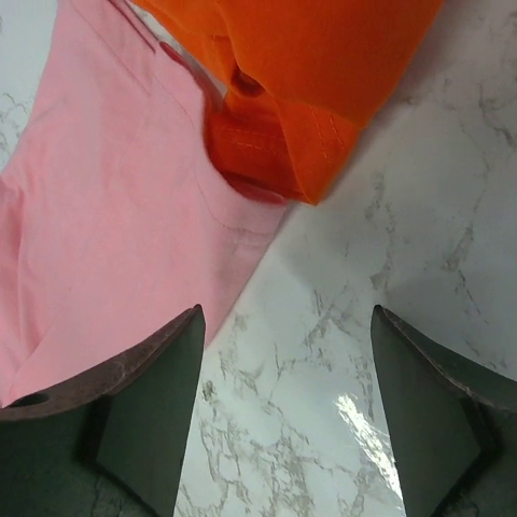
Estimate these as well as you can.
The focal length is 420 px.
Drag the pink shirt seen at 109,226 horizontally toward the nearest side edge of the frame. Which of its sides is at the front, right or left?
A: right
B: left
-> B
Which half of the photo should I crop off to remove the part of the pink shirt seen at 109,226, left or right?
A: left
B: right
-> A
